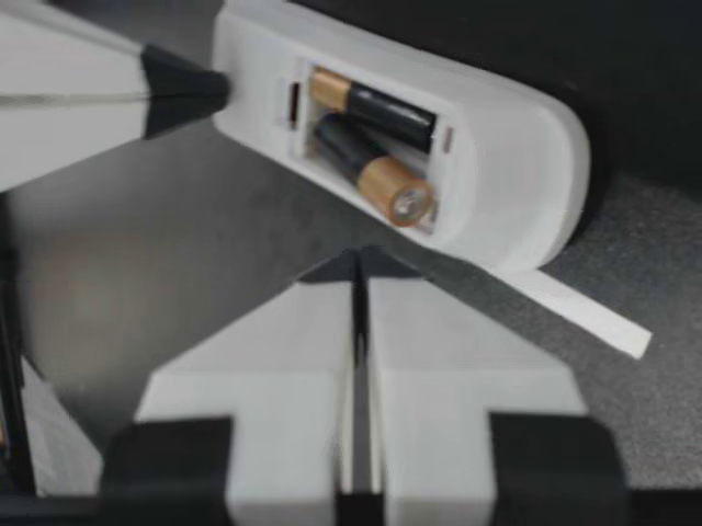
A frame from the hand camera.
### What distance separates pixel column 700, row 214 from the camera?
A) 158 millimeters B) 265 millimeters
A

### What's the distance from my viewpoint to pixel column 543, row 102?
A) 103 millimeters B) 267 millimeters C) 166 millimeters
C

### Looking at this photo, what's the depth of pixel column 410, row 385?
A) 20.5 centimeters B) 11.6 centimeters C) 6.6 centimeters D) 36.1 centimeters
C

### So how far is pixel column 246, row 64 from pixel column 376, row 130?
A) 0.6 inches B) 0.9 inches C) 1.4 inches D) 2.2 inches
D

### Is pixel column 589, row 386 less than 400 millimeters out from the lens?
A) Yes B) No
A

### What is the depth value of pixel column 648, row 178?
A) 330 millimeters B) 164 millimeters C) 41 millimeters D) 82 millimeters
B

